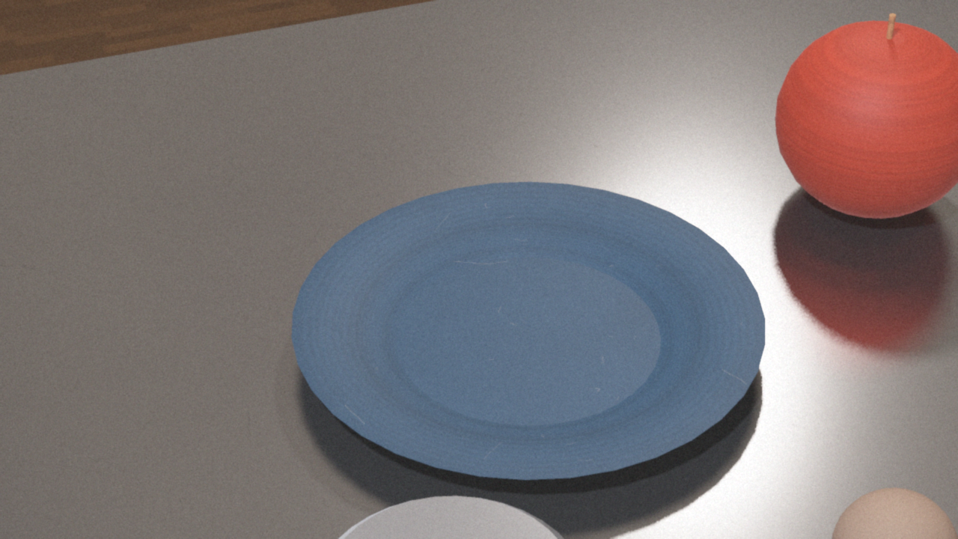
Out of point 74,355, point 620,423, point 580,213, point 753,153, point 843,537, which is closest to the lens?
point 843,537

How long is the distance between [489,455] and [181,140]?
0.846 ft

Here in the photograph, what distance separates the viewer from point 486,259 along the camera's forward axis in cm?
72.2

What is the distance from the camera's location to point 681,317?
0.69 m

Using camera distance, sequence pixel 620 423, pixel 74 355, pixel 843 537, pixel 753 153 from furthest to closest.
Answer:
pixel 753 153, pixel 74 355, pixel 620 423, pixel 843 537

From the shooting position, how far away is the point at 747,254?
0.73 meters

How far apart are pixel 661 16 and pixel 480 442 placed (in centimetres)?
33.1

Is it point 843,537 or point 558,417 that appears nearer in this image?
point 843,537

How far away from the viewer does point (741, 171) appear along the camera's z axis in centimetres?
77.8

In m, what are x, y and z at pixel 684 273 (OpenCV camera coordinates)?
(0.080, 0.002, 0.702)

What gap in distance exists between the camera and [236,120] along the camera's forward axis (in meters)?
0.81

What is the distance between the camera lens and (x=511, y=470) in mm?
611

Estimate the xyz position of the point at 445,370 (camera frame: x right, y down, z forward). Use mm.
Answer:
(-12, 38, 668)

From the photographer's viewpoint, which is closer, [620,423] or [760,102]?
[620,423]

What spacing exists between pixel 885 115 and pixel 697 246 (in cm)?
8.8

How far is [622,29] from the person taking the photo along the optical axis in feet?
2.88

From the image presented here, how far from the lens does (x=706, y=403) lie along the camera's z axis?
638 mm

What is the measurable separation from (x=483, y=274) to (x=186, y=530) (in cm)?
16.9

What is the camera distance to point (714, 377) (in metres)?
0.65

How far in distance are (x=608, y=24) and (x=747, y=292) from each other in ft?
0.77

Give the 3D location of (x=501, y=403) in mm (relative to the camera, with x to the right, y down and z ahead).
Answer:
(8, 49, 653)

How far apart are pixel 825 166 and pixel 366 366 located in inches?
7.93

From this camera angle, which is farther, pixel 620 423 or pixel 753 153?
pixel 753 153
